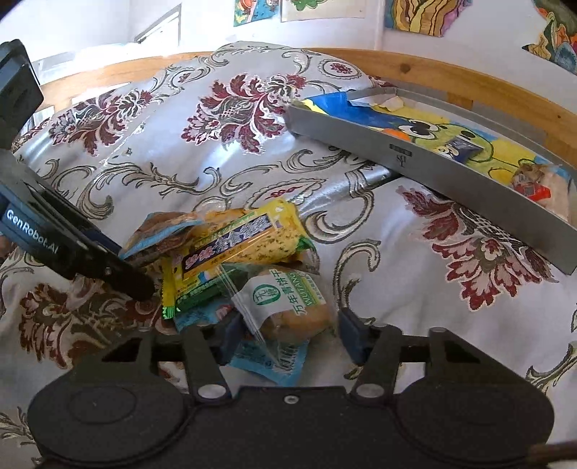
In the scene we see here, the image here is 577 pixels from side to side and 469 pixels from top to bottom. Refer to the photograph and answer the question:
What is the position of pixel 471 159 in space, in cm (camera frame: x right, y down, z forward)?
(21.8, -10.9, 26.2)

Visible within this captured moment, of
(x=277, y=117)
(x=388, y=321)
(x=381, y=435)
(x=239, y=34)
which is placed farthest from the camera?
(x=239, y=34)

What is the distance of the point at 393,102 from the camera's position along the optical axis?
407 mm

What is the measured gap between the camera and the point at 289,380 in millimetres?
143

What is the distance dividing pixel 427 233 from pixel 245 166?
0.225 m

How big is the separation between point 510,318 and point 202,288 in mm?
196

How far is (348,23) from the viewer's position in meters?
0.450

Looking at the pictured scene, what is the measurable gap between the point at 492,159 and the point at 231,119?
14.05 inches

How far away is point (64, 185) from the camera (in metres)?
0.260

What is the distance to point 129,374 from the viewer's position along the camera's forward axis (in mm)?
55

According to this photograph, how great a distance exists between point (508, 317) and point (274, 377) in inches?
5.96

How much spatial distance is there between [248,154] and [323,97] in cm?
13.6

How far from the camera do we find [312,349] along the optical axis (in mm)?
155

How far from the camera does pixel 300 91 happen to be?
0.350 metres

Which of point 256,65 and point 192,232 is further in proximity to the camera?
point 256,65

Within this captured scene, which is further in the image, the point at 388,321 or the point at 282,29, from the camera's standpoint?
the point at 282,29

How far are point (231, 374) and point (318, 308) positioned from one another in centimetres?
6.8

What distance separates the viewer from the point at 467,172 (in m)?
0.171

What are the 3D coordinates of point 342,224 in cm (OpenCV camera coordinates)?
(3.9, -1.8, 20.5)

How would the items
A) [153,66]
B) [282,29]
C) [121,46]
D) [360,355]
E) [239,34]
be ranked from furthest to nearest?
[121,46] → [239,34] → [282,29] → [153,66] → [360,355]

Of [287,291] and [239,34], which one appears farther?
[239,34]

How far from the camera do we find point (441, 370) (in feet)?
0.194

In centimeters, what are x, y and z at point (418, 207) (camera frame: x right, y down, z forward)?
(10.5, -3.4, 20.4)
